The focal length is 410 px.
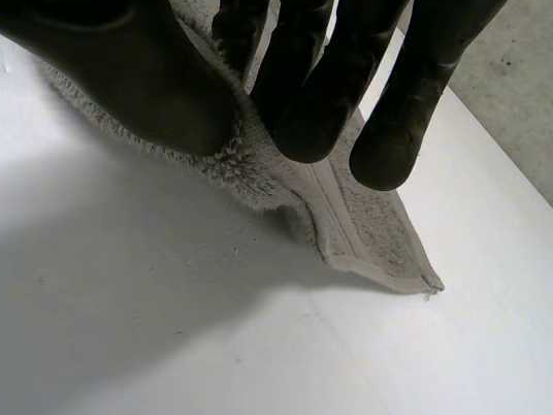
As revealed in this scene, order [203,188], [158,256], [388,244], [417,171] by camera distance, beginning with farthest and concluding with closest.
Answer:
[417,171]
[388,244]
[203,188]
[158,256]

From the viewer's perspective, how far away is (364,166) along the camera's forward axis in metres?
0.115

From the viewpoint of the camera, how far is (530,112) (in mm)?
585

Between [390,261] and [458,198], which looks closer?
[390,261]

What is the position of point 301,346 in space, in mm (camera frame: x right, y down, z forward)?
(10, 57, 171)

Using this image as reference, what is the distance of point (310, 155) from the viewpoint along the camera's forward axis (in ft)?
0.384

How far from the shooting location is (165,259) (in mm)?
150

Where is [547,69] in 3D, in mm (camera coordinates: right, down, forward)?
(366, -187, 561)

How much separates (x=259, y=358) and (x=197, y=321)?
0.028 m

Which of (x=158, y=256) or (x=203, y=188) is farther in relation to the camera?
(x=203, y=188)

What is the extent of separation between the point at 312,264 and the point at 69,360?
11.9cm

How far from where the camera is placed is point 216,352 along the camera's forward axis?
0.472ft

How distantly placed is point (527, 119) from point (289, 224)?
53.4cm

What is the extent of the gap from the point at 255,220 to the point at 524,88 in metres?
0.555

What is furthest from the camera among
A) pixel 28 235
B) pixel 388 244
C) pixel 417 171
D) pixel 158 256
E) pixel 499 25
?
pixel 499 25

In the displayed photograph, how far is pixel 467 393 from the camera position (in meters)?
0.227

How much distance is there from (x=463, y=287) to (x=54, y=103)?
0.275 meters

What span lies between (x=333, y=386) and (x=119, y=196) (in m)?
0.115

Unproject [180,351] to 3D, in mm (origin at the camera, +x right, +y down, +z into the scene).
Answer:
(-32, 48, 135)

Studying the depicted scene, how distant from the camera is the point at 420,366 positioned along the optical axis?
0.700 ft

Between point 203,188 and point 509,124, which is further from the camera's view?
point 509,124

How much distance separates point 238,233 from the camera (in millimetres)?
182

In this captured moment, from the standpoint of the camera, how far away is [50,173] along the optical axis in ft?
0.456
